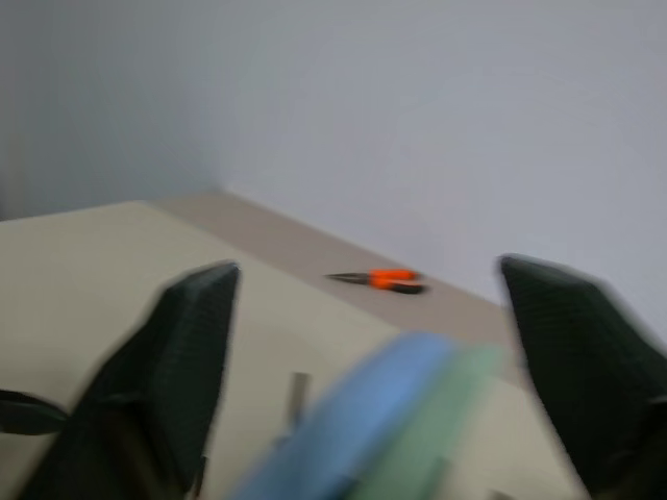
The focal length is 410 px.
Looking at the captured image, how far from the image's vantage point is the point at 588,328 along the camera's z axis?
6.7 cm

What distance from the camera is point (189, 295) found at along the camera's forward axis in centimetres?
7.2

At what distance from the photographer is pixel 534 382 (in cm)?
8.4

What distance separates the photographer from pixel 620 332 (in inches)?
2.51

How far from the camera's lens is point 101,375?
60mm

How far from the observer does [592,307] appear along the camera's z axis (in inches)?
2.69

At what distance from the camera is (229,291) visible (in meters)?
0.096

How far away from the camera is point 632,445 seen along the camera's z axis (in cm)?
6.1

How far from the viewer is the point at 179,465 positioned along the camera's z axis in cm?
6.6
